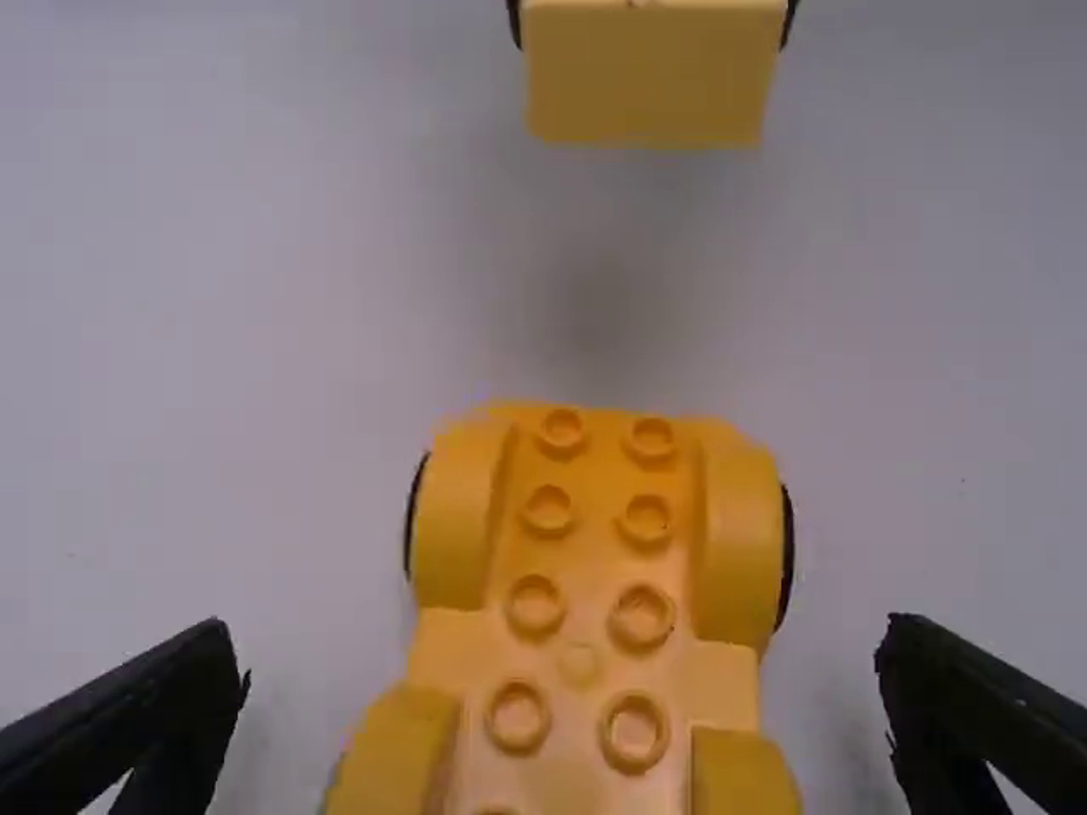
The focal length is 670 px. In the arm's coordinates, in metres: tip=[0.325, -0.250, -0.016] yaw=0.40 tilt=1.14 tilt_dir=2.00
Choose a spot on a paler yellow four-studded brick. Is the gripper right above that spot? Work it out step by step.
Paler yellow four-studded brick: at (624, 72)
Going straight down, the gripper lands at: (561, 654)
Offset right in the image ~ 0.013 m
Offset up in the image ~ 0.059 m
Image right, in the arm's axes = (cos(yaw), sin(yaw)) = (cos(0.40), sin(0.40)) = (0.921, 0.389)
Image up, in the arm's axes = (-sin(yaw), cos(yaw)) = (-0.389, 0.921)
Move = offset right * image right + offset up * image up = 0.013 * (0.921, 0.389) + 0.059 * (-0.389, 0.921) = (-0.011, 0.059) m
New position = tip + move = (0.325, -0.250) + (-0.011, 0.059) = (0.314, -0.191) m
Length of the move = sqrt((-0.011)**2 + 0.059**2) = 0.060 m
Lined up (within 0.02 m)? 0.060 >= 0.02, so no
